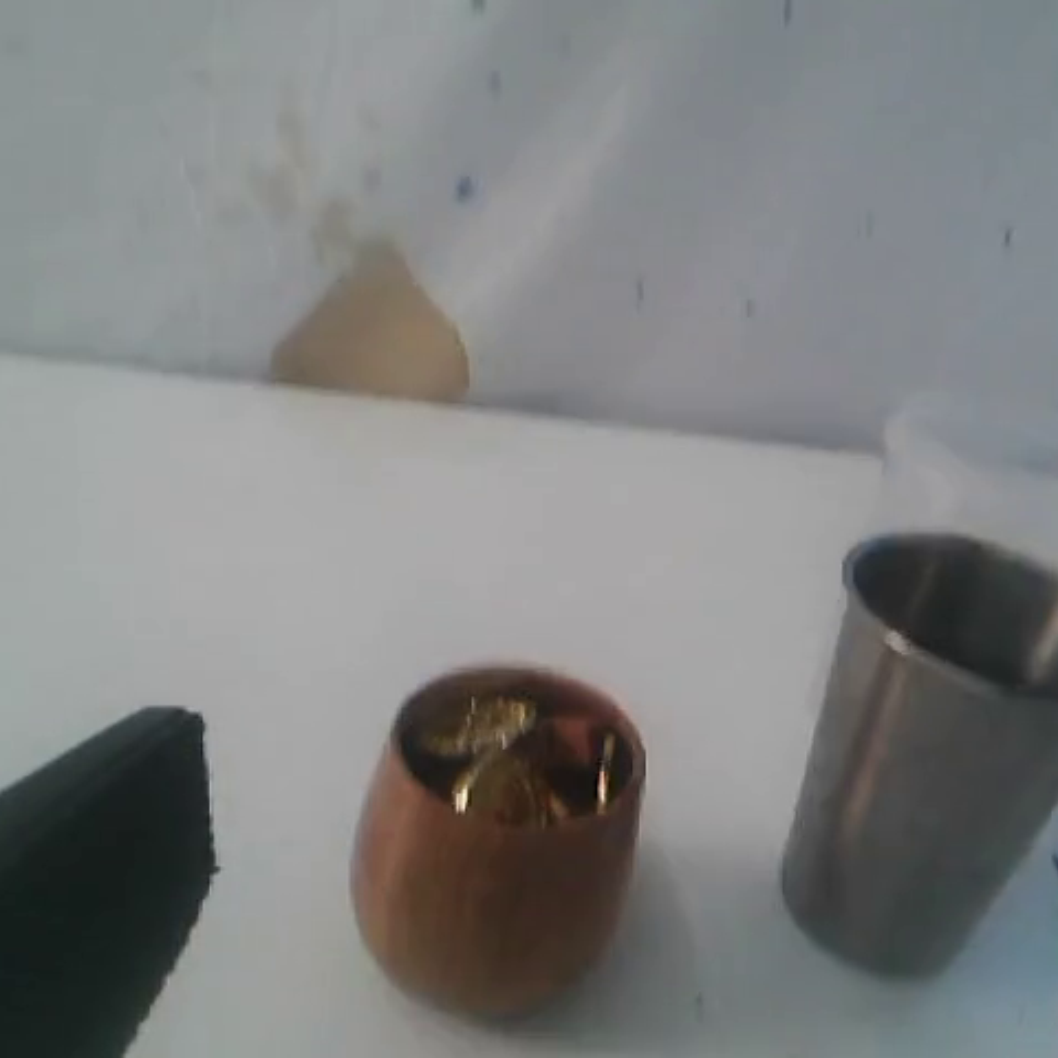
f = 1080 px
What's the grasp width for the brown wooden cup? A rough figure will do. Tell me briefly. From the image, the width of the brown wooden cup is estimated at 7 cm.
